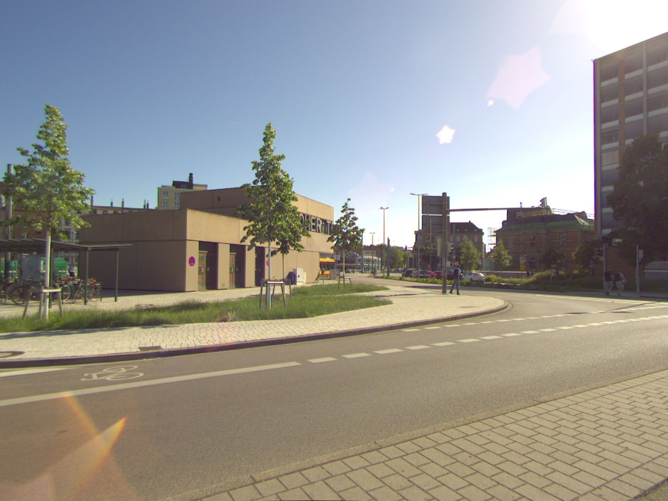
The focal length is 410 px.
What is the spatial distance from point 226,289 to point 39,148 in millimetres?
13640

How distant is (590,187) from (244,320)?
8235 centimetres

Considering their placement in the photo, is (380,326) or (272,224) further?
(272,224)

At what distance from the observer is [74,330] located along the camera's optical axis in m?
9.21

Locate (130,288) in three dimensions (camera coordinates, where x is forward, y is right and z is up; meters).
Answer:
(22.93, -11.65, -2.09)

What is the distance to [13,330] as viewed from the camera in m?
9.28

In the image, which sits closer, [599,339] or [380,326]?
[599,339]

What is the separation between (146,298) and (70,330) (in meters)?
9.54

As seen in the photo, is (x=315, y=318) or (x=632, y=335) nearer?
(x=632, y=335)

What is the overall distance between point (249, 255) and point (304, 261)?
29.4ft

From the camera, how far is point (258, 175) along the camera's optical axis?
13.4m

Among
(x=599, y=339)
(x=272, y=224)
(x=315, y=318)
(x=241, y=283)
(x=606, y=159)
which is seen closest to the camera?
(x=599, y=339)

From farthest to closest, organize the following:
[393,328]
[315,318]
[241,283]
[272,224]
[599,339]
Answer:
[241,283] > [272,224] > [315,318] > [393,328] > [599,339]

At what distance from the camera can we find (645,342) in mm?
7930

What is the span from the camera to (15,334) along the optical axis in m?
8.51

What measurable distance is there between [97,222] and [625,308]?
2765 centimetres

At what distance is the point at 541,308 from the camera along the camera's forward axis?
47.9ft

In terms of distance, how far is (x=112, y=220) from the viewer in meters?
25.0

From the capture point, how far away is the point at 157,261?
23474mm

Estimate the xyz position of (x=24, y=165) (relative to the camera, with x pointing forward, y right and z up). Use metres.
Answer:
(10.70, -8.32, 2.19)

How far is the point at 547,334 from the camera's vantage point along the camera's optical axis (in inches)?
344

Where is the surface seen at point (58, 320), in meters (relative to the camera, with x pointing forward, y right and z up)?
(10.40, -7.20, -1.76)

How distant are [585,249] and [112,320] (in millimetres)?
64882
